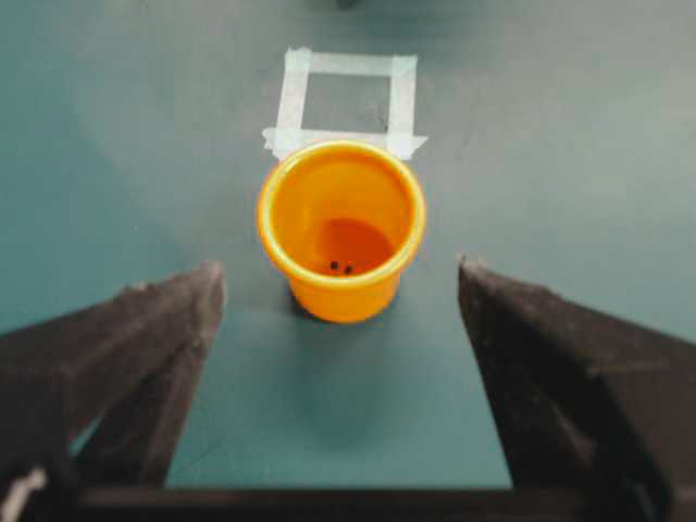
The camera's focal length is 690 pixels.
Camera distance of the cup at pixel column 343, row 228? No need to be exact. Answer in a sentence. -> The z-distance from the camera to the cup at pixel column 343, row 228 is 0.30 metres.
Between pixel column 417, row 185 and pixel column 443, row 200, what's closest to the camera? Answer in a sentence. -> Measured from the camera, the closer of pixel column 417, row 185 and pixel column 443, row 200 is pixel column 417, row 185.
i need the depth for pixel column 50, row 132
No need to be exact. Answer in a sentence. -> Pixel column 50, row 132 lies at roughly 0.32 metres from the camera.
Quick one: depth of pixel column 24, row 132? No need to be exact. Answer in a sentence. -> The range from the camera to pixel column 24, row 132 is 0.32 metres.
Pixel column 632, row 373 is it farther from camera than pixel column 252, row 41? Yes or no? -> No
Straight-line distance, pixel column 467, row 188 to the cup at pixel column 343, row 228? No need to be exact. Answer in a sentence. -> The distance from pixel column 467, row 188 to the cup at pixel column 343, row 228 is 0.06 metres.
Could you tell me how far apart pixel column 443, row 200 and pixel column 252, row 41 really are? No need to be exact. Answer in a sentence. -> The 3D distance between pixel column 443, row 200 and pixel column 252, row 41 comes to 0.13 metres.
